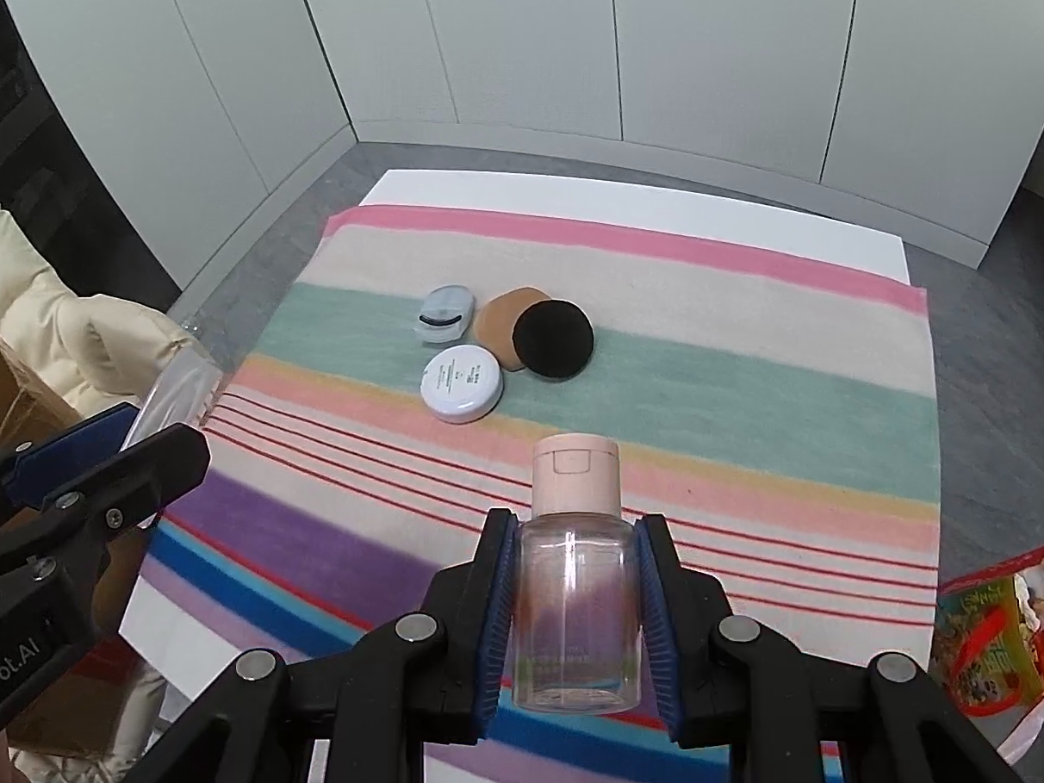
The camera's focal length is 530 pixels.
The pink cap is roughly 0.019 meters across.
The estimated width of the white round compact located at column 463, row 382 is 0.057 meters.
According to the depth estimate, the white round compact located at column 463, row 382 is 0.351 meters from the camera.
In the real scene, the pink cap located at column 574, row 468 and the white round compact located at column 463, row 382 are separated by 0.248 meters, point to point.
